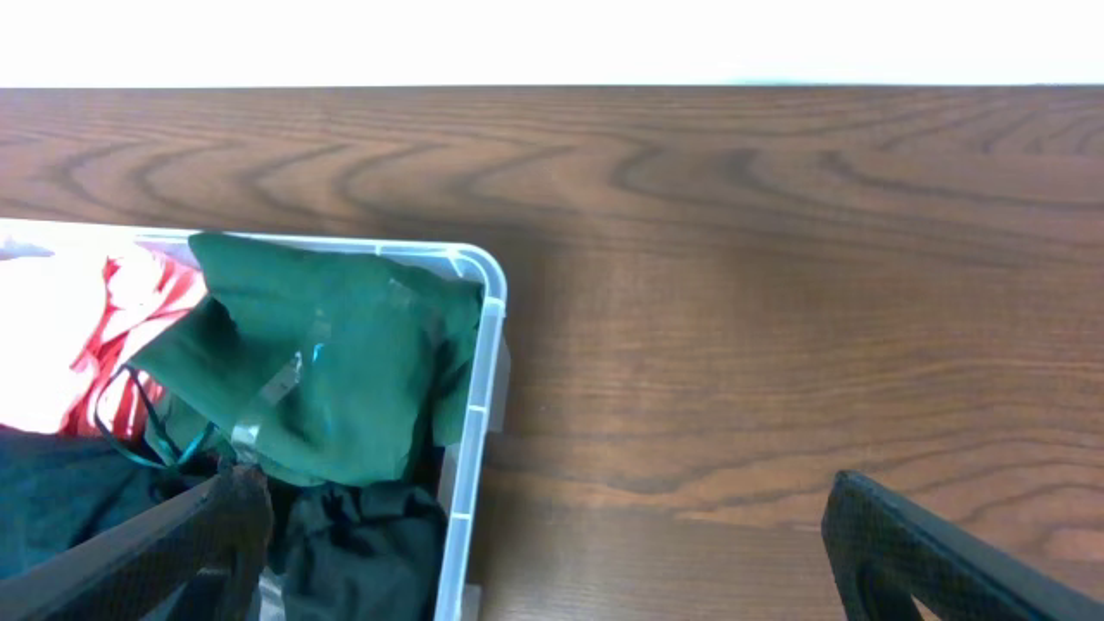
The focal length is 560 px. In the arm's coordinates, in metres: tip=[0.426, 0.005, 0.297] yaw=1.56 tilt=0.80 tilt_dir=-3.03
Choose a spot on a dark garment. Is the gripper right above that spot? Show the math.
Dark garment: at (357, 549)
Going straight down, the gripper lands at: (606, 517)
Error right in the image ~ -0.114 m
Error up in the image ~ -0.015 m
Image right, in the arm's axes = (cos(yaw), sin(yaw)) = (cos(1.56), sin(1.56)) = (0.011, 1.000)
Image up, in the arm's axes = (-sin(yaw), cos(yaw)) = (-1.000, 0.011)
Move = error right * image right + error up * image up = -0.114 * (0.011, 1.000) + (-0.015) * (-1.000, 0.011) = (0.014, -0.114) m
New position = tip + move = (0.426, 0.005) + (0.014, -0.114) = (0.440, -0.109) m
Distance to move = sqrt(0.014**2 + (-0.114)**2) = 0.115 m
Lined up (within 0.02 m)? 0.115 >= 0.02, so no
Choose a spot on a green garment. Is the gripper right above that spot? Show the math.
Green garment: at (316, 359)
Going straight down, the gripper lands at: (606, 517)
Error right in the image ~ -0.146 m
Error up in the image ~ 0.077 m
Image right, in the arm's axes = (cos(yaw), sin(yaw)) = (cos(1.56), sin(1.56)) = (0.011, 1.000)
Image up, in the arm's axes = (-sin(yaw), cos(yaw)) = (-1.000, 0.011)
Move = error right * image right + error up * image up = -0.146 * (0.011, 1.000) + 0.077 * (-1.000, 0.011) = (-0.079, -0.145) m
New position = tip + move = (0.426, 0.005) + (-0.079, -0.145) = (0.347, -0.140) m
Distance to move = sqrt((-0.079)**2 + (-0.145)**2) = 0.165 m
Lined up (within 0.02 m)? 0.165 >= 0.02, so no
